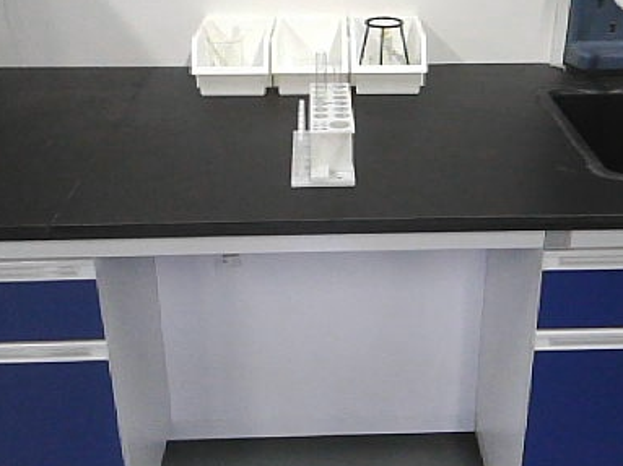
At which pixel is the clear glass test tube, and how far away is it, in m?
(326, 59), 1.784 m
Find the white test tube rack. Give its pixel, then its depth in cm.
(324, 140), 123.8 cm
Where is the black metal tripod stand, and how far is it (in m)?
(381, 23), 1.744 m
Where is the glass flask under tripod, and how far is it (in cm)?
(394, 56), 170.2 cm
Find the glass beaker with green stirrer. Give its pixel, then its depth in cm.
(218, 52), 172.2 cm
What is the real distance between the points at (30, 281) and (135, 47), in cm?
73.3
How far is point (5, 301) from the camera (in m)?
1.215
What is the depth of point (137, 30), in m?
1.762
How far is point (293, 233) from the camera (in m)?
1.168
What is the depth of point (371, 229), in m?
1.161
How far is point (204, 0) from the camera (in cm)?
174.5
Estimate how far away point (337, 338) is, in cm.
167.6
